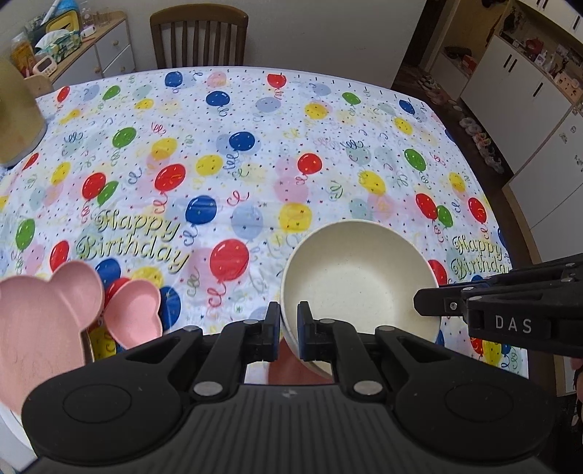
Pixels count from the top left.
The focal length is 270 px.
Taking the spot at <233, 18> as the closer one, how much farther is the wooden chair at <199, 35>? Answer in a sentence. The depth of the wooden chair at <199, 35> exceeds that of the spot at <233, 18> by 12.7 cm.
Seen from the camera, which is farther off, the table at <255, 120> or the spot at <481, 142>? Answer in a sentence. Measured from the camera, the farther of the table at <255, 120> and the spot at <481, 142> is the spot at <481, 142>.
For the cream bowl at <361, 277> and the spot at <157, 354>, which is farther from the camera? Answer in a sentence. Of the cream bowl at <361, 277> and the spot at <157, 354>, the one sitting further away is the cream bowl at <361, 277>.
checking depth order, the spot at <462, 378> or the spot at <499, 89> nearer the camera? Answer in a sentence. The spot at <462, 378> and the spot at <499, 89> differ in depth, and the closer of them is the spot at <462, 378>.
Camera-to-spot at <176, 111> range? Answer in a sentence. The spot at <176, 111> has a depth from the camera of 41.1 cm.
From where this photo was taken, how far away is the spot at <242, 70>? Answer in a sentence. The camera sees the spot at <242, 70> at a depth of 50.4 cm.
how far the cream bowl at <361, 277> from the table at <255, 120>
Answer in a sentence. The cream bowl at <361, 277> and the table at <255, 120> sit about 33.7 cm from each other.
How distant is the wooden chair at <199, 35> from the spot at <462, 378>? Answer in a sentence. The real-world distance between the spot at <462, 378> and the wooden chair at <199, 35> is approximately 130.3 cm.
